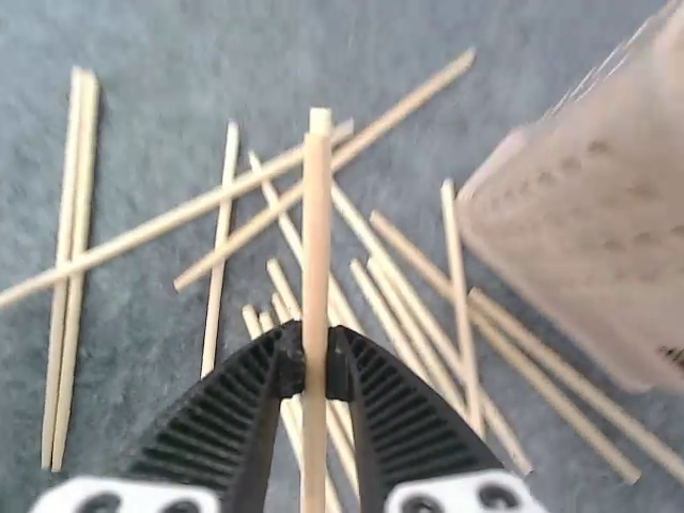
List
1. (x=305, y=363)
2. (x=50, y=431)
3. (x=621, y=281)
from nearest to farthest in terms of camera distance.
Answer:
(x=305, y=363)
(x=621, y=281)
(x=50, y=431)

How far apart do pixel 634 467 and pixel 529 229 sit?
15.9cm

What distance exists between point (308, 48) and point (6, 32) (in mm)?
156

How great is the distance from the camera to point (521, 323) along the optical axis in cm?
25.5

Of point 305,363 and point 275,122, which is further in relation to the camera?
point 275,122

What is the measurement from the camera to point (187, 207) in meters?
0.246

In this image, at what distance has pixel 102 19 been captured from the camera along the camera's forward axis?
25.0cm

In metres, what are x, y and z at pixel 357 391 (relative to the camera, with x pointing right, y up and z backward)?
(0.001, -0.029, -0.105)

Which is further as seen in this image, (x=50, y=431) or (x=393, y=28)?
(x=393, y=28)

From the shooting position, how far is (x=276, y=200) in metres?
0.248

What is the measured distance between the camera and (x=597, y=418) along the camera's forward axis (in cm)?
25.4

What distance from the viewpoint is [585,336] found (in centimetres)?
23.9

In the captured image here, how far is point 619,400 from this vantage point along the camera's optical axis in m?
0.256

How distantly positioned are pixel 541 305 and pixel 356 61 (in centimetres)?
16.0

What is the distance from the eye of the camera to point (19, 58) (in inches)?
9.69

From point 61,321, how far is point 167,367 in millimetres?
56

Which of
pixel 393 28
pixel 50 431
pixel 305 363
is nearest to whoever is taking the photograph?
pixel 305 363

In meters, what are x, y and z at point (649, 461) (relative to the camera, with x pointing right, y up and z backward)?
(0.156, -0.108, -0.254)

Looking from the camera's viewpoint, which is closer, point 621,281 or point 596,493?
point 621,281

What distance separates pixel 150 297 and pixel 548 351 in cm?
20.8

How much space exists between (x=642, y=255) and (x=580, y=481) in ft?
0.539

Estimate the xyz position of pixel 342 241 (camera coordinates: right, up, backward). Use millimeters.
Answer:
(-5, 8, -252)

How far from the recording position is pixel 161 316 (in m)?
0.244
